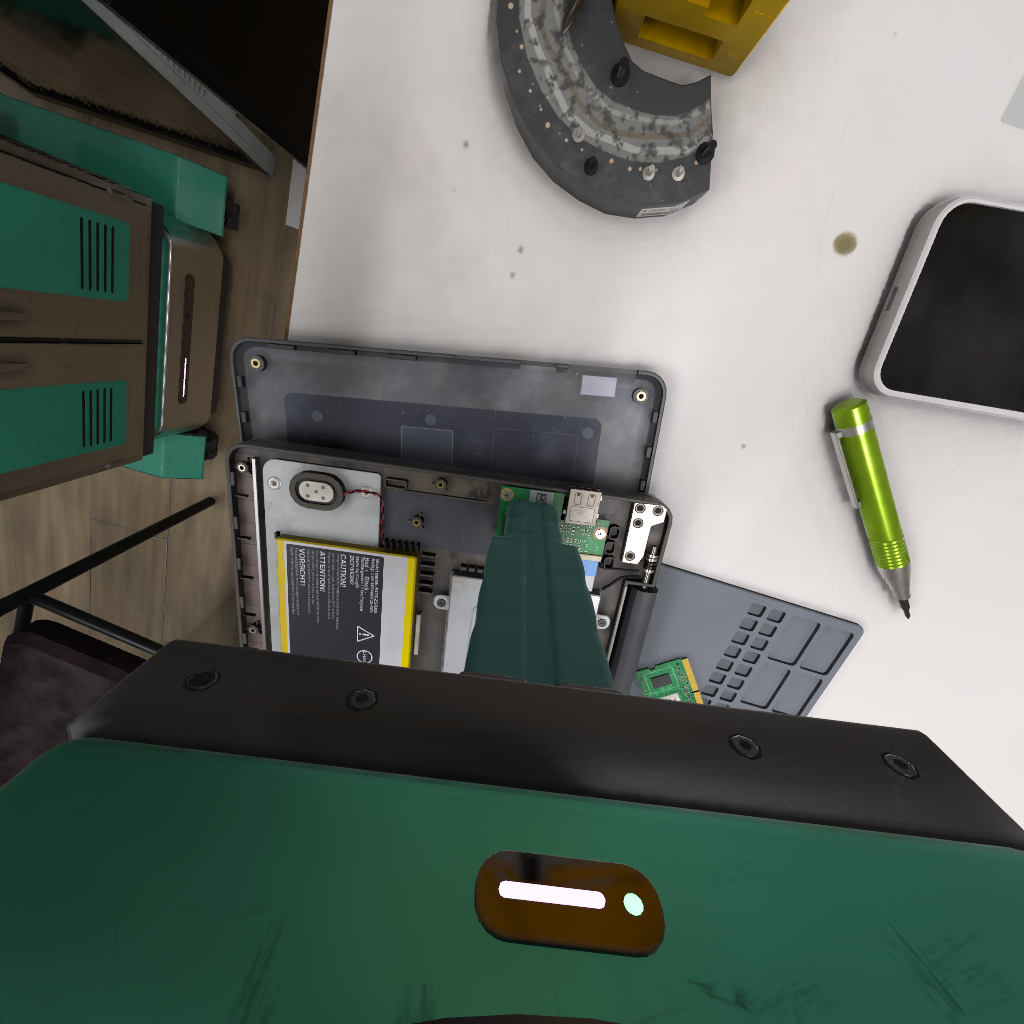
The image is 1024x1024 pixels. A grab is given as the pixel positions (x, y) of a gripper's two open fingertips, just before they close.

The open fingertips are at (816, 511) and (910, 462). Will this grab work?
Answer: Yes

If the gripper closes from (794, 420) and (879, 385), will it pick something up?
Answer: No

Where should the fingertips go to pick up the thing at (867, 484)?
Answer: [[831, 533], [909, 500]]

